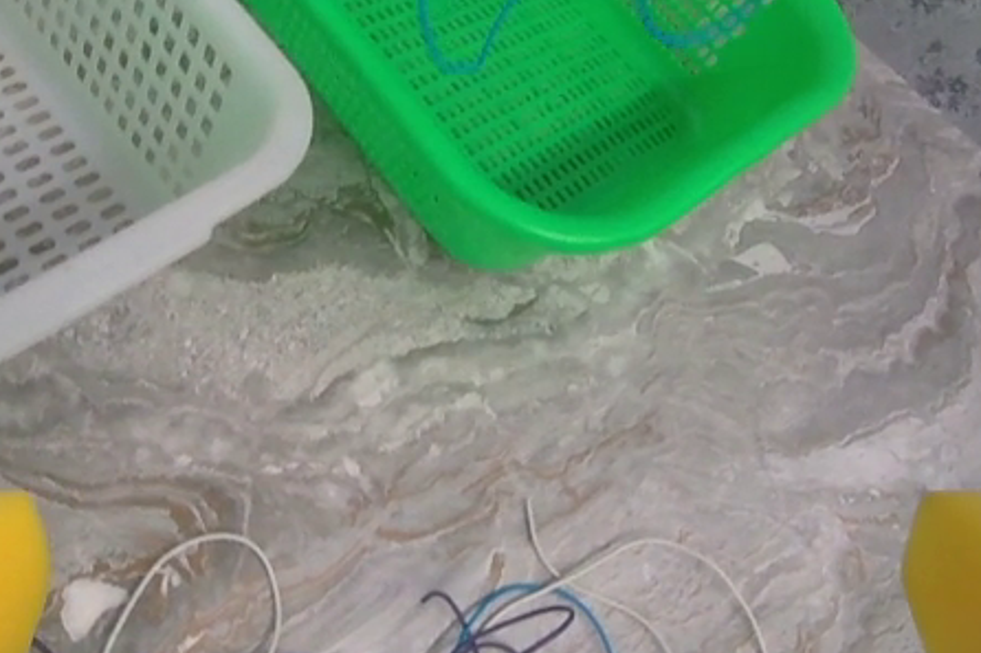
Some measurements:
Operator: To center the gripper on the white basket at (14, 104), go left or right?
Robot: left
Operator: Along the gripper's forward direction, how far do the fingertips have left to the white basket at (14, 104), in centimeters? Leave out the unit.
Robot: 29.0
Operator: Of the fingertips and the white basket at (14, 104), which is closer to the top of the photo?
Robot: the white basket at (14, 104)
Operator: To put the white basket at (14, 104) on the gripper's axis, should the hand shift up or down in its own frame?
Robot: down
